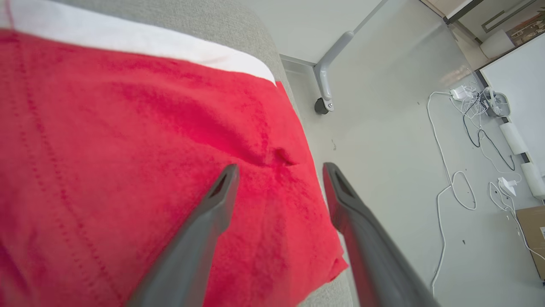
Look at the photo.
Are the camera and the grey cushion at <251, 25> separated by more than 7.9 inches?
Yes.
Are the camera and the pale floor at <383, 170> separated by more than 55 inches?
No.
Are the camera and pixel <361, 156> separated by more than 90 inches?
No.
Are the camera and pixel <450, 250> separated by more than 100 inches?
No.
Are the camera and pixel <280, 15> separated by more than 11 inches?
Yes.
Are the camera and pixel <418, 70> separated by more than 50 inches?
Yes.
